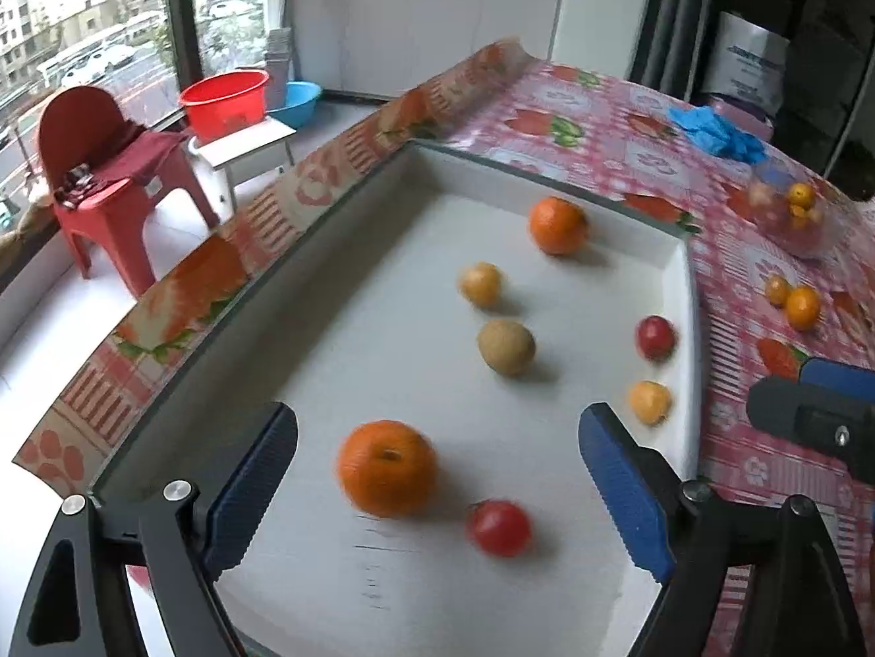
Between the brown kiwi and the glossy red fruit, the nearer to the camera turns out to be the glossy red fruit.
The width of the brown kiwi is 0.03 metres.
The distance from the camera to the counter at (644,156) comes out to 0.38 metres.
